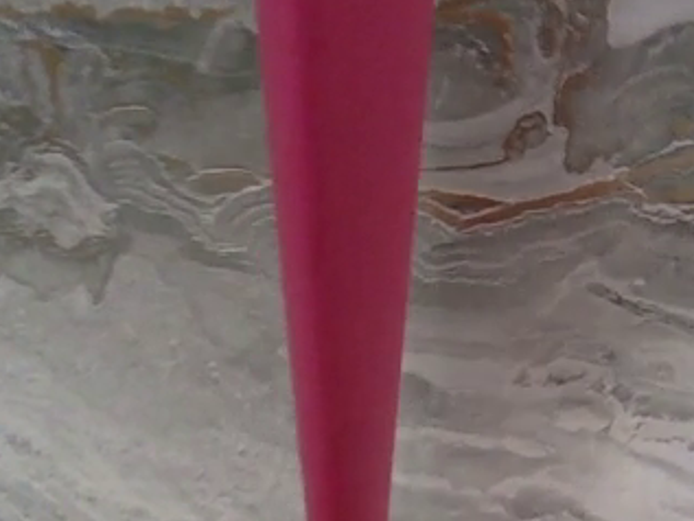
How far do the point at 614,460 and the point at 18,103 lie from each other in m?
0.158

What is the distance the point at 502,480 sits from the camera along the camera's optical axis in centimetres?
16.9

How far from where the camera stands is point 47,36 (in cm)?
20.7

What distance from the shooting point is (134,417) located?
0.198m

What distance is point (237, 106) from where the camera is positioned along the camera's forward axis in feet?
0.623

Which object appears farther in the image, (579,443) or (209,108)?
(209,108)

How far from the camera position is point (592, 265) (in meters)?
0.164

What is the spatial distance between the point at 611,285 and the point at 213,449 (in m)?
0.093

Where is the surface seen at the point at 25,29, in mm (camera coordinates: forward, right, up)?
(209, -76, 54)

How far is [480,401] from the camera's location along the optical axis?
0.171 m

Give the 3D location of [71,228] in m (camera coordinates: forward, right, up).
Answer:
(0.204, -0.065, 0.007)

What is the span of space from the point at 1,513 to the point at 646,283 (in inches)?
6.46

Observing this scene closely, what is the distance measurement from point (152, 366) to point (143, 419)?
0.013 meters

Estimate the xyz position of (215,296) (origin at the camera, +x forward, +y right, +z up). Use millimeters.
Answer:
(191, -29, -8)

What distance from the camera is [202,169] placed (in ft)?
0.632

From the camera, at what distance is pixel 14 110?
21.0 centimetres

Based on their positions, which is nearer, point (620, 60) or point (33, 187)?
point (620, 60)

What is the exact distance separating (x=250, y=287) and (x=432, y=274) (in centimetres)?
4.1

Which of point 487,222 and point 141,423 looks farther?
point 141,423

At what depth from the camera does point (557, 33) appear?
16.7 centimetres
